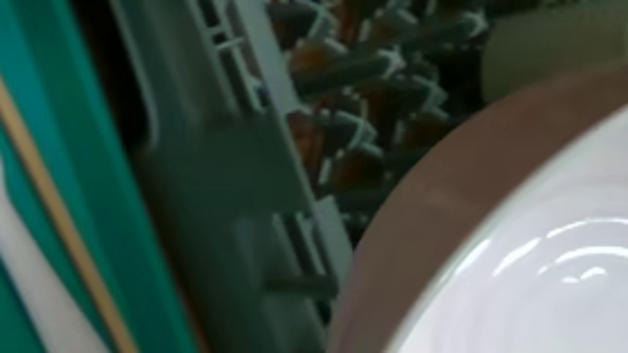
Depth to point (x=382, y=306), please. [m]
0.089 m
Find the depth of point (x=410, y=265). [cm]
8.9 cm
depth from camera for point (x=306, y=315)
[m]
0.270 m
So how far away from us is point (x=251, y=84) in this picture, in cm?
25.2 cm
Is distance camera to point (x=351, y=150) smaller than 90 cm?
Yes
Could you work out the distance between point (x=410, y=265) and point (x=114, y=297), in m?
0.227 m
